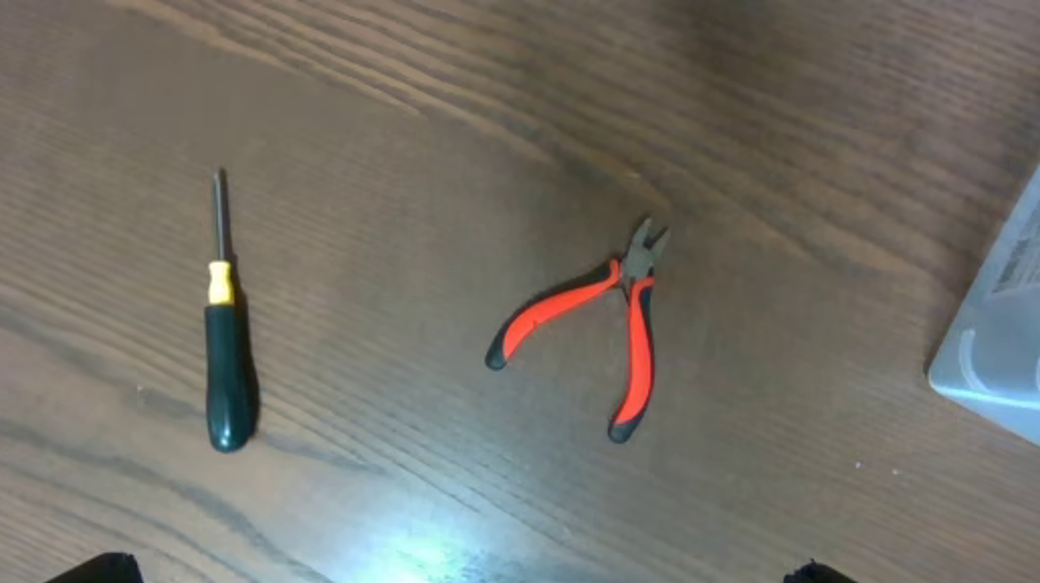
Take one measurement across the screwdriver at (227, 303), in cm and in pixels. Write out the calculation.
Actual span: about 15.1 cm
Endpoints: (225, 172), (231, 450)
Span in the image = sqrt((231 - 225)^2 + (450 - 172)^2) = 278 px
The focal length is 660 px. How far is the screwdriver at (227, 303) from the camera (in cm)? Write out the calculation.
Distance = focal length * actual span / span in the image = 660 * 15.1 / 278 = 35.8 cm
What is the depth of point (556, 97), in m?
0.339
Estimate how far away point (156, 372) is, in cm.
35.9
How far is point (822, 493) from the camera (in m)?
0.320
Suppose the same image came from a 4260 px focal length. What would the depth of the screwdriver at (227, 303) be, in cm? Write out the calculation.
Distance = focal length * actual span / span in the image = 4260 * 15.1 / 278 = 231.4 cm
